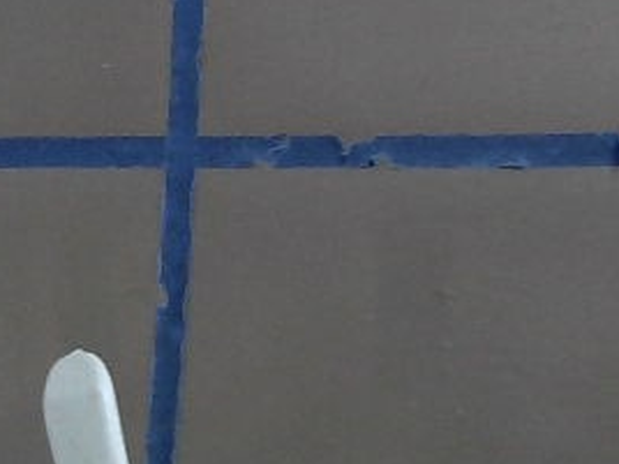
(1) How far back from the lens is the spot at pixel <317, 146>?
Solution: 32.0 centimetres
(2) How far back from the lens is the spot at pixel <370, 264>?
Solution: 31.3 centimetres
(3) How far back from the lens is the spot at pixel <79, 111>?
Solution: 33.2 centimetres
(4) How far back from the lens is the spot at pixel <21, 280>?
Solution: 32.6 centimetres
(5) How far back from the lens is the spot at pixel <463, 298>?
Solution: 30.8 centimetres
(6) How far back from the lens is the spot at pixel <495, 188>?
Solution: 31.1 centimetres
